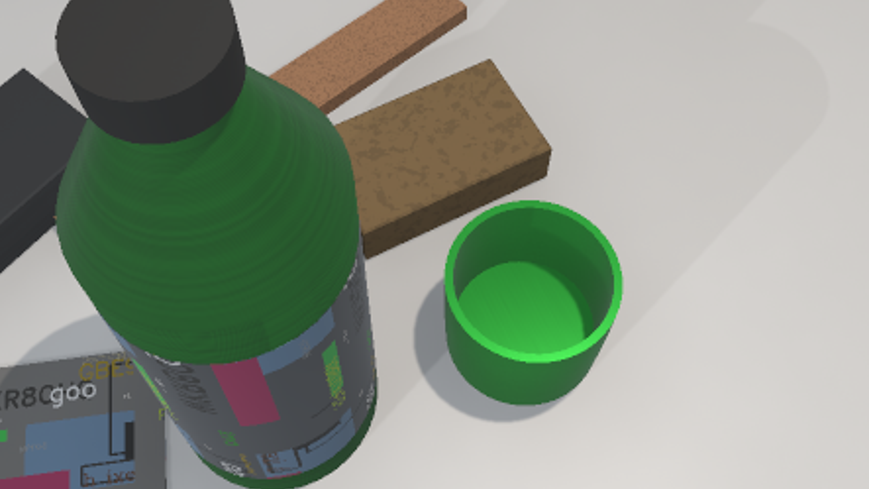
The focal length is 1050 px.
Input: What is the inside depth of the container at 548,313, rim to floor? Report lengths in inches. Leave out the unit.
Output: 1.4
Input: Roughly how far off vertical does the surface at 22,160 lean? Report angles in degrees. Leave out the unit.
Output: 90
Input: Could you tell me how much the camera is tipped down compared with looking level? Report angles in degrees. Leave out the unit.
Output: 63
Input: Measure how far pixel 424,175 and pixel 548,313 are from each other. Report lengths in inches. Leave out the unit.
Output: 2.4
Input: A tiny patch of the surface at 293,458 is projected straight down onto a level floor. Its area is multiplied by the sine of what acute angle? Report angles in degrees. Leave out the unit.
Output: 0
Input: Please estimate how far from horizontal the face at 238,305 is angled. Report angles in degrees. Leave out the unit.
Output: 63
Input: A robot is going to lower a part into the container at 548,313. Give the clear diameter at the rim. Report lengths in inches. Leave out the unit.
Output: 1.9
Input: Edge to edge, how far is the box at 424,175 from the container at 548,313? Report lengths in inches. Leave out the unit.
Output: 0.8
